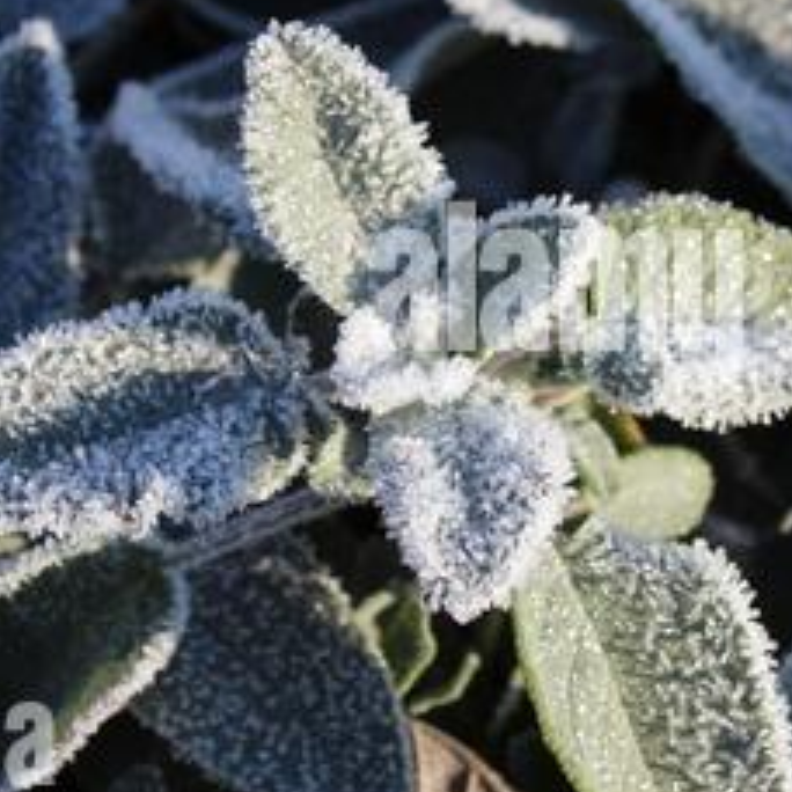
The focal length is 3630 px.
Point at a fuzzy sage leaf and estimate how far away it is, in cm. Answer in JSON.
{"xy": [109, 425], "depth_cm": 36.0}
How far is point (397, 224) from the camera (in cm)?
36.7
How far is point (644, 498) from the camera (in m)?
0.39
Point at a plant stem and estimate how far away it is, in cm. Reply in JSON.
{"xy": [255, 529], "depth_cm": 38.3}
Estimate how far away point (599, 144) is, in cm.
44.4
